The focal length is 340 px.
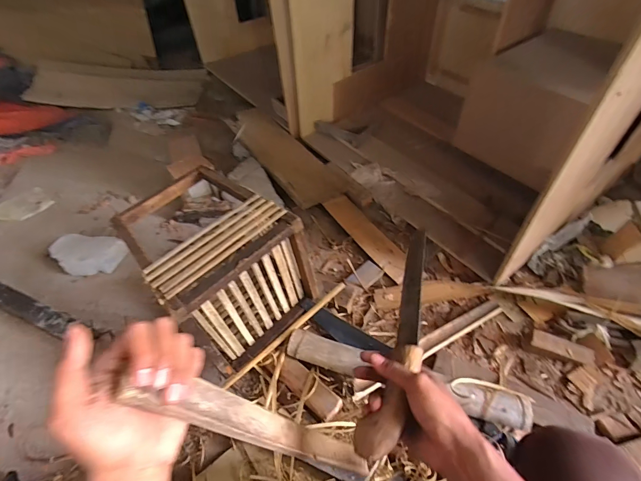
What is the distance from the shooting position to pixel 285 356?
0.801 m

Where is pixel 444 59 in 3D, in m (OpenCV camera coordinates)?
(0.553, -0.804, 1.506)

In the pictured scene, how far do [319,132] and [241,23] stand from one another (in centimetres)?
95.3

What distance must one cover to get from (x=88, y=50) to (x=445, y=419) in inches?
98.68

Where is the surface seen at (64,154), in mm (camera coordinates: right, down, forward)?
(-1150, -387, 1515)

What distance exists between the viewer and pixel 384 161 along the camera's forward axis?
1.232 metres

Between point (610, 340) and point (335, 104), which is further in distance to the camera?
point (335, 104)

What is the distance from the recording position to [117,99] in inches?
72.49

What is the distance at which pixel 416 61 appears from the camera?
1.462 metres

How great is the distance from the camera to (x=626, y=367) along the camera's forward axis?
76.2 cm

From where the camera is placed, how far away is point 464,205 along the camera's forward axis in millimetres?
1074

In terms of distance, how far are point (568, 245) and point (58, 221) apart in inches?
66.17

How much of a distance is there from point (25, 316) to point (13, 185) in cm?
77.2

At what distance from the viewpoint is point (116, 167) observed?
1.439 metres

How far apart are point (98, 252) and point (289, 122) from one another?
819 millimetres

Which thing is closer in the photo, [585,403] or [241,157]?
[585,403]

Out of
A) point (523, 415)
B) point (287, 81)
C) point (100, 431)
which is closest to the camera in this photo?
point (100, 431)

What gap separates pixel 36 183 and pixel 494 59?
1.764 meters

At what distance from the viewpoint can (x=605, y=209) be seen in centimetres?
102.3

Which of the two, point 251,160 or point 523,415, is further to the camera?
point 251,160

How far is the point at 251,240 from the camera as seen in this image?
2.149ft

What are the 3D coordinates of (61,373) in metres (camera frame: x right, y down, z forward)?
(-0.177, 0.091, 0.231)

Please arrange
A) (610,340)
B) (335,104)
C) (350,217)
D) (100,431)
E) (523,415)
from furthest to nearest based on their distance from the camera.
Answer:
(335,104) > (350,217) > (610,340) > (523,415) > (100,431)
